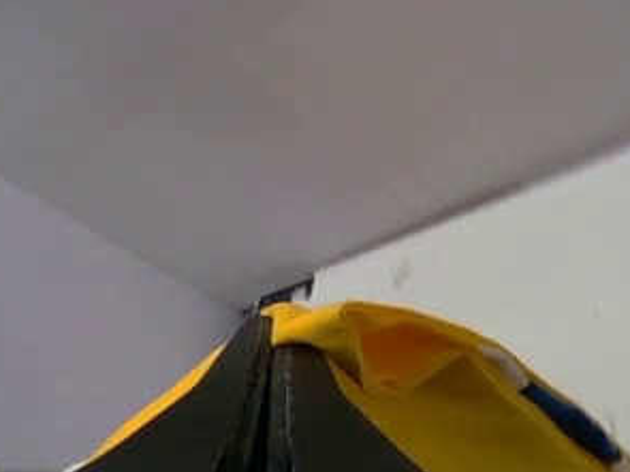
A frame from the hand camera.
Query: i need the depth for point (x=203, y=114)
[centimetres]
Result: 85.8 cm
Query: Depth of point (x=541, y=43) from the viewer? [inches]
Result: 28.2 in
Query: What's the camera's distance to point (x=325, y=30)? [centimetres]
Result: 74.3 cm
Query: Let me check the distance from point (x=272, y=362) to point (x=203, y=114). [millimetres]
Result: 761 mm
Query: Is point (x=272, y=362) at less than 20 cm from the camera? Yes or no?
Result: Yes
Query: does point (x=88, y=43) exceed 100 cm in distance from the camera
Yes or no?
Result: No
